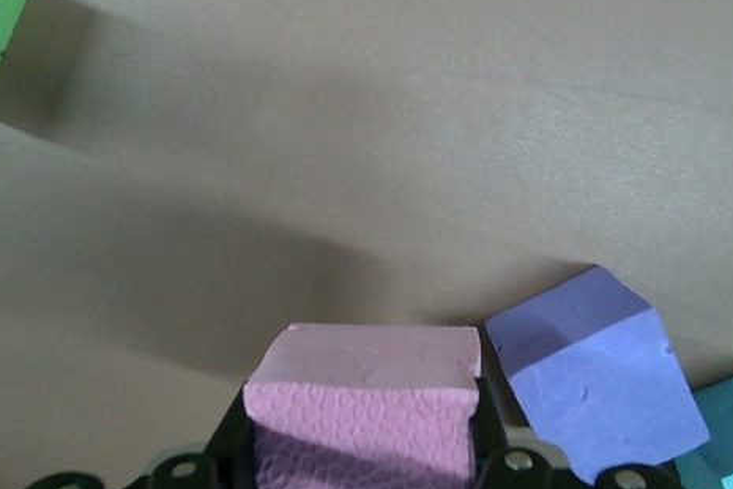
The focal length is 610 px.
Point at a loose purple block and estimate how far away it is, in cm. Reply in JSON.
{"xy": [593, 371], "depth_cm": 22.9}
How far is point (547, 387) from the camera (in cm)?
23.0
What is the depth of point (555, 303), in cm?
26.3
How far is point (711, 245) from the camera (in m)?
0.28
